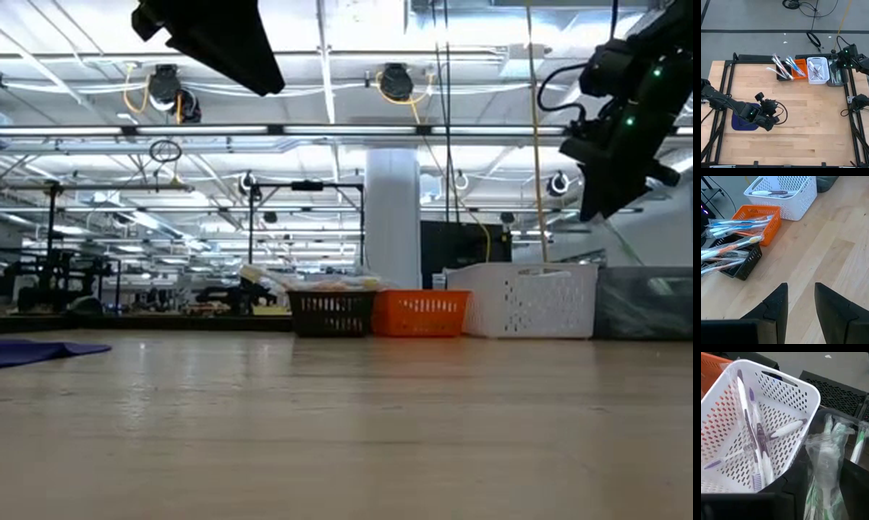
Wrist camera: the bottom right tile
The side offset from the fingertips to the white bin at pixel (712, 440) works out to 16.4 centimeters to the left.
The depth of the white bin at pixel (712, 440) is 24.4 centimeters.
